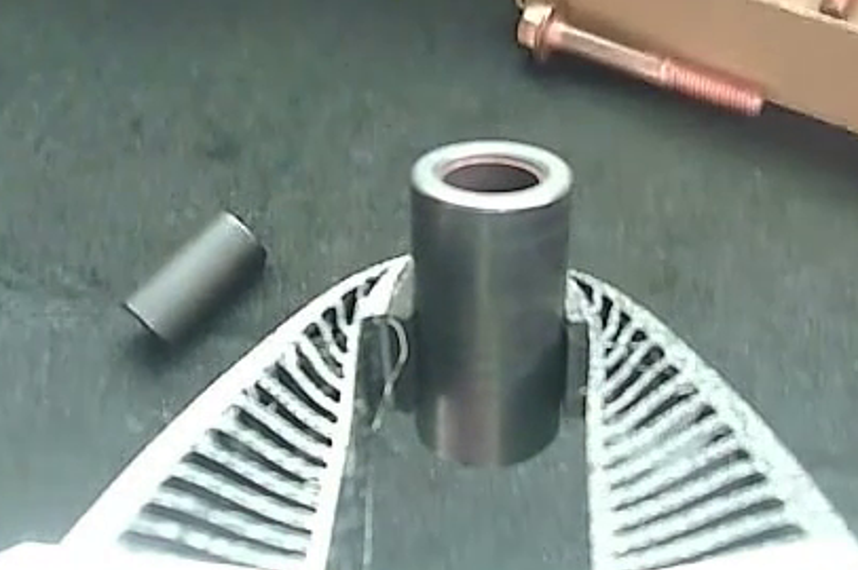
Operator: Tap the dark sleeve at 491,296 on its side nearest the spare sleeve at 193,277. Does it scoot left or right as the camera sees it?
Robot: right
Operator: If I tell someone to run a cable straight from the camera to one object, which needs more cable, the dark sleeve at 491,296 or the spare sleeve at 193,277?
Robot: the spare sleeve
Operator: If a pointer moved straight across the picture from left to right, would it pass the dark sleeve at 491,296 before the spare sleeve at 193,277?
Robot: no
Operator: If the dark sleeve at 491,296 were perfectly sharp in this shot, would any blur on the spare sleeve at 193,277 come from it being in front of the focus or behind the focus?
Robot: behind the focus
